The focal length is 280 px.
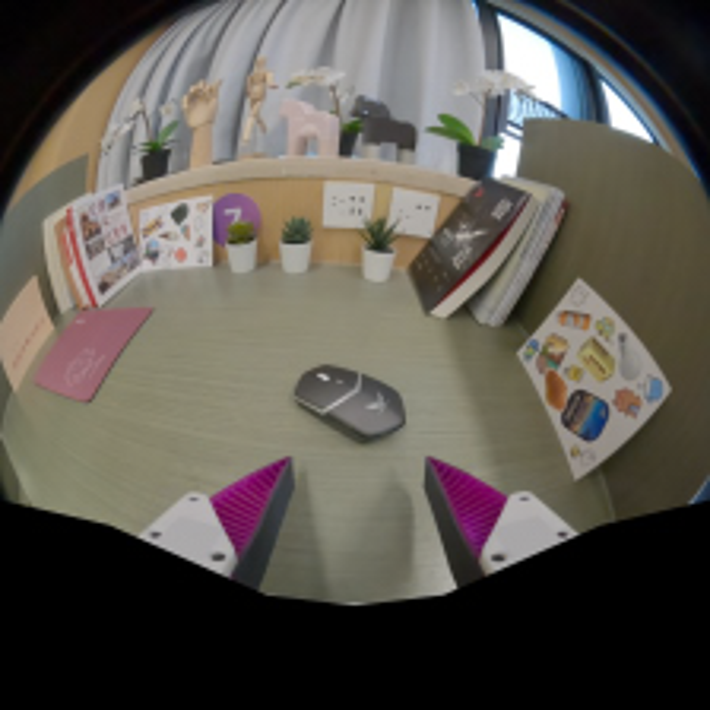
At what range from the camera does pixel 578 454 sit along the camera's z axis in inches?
8.16

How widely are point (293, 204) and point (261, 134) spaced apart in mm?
430

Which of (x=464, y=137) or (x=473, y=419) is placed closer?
(x=473, y=419)

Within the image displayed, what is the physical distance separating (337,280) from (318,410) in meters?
0.293

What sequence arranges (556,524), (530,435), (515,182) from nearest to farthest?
(556,524)
(530,435)
(515,182)

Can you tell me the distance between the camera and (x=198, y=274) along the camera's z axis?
470 millimetres

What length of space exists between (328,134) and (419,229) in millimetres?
264

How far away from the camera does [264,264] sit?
0.507 meters

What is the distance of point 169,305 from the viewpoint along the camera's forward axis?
0.378 meters

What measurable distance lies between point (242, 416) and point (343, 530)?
0.139 meters

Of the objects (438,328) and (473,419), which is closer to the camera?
(473,419)

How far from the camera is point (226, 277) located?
0.460 metres

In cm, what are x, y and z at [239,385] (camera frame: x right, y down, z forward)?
(-12.1, 3.2, 27.1)

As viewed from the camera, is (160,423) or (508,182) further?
(508,182)

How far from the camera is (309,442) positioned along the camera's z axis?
23.1 cm

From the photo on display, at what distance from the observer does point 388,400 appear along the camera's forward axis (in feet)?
0.783

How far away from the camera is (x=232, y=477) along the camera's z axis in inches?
7.66

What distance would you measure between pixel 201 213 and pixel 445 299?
483 millimetres

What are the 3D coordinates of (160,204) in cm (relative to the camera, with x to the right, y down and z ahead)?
(-41.8, -32.0, 41.0)

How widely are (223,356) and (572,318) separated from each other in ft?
1.437

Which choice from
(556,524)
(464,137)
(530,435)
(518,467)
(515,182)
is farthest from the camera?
(464,137)

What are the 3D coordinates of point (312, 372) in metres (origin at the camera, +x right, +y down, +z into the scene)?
(-0.041, 0.017, 0.262)

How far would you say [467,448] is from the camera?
236mm
